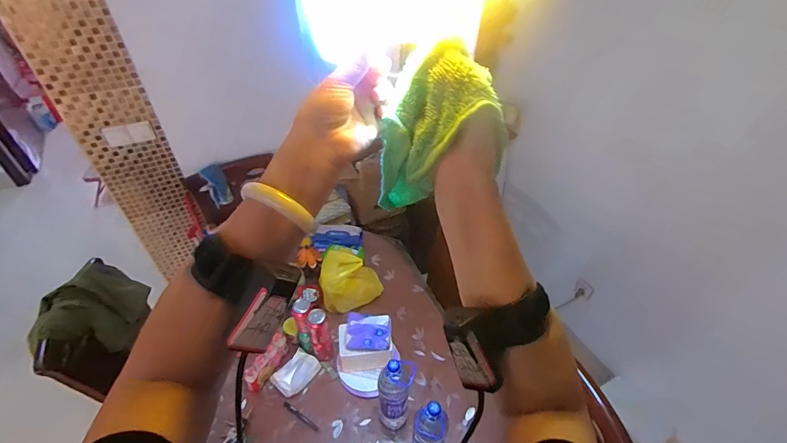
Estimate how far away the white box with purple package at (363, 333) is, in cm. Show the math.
Opposite edges: (354, 312), (354, 372)
Actual size across the line of sight ≈ 19.3 cm
Size in the image = 372 - 312 = 60 px
Focal length ≈ 370 px
Distance = focal length · actual size / size in the image = 370 · 19.3 / 60 = 119.0 cm
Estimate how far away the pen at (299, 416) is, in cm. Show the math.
Opposite edges: (283, 403), (319, 430)
Actual size across the line of sight ≈ 13.8 cm
Size in the image = √((319 - 283)² + (430 - 403)²) = 45 px
Distance = focal length · actual size / size in the image = 370 · 13.8 / 45 = 113.5 cm
